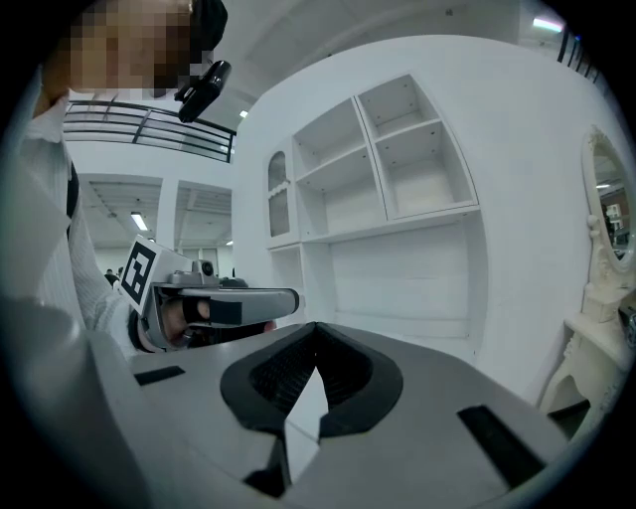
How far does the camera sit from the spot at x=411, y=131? 39 centimeters
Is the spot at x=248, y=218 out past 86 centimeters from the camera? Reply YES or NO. YES
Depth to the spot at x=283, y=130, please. 117 centimeters
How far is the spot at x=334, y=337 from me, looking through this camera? 9 centimeters
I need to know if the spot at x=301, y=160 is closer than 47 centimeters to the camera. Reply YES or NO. NO
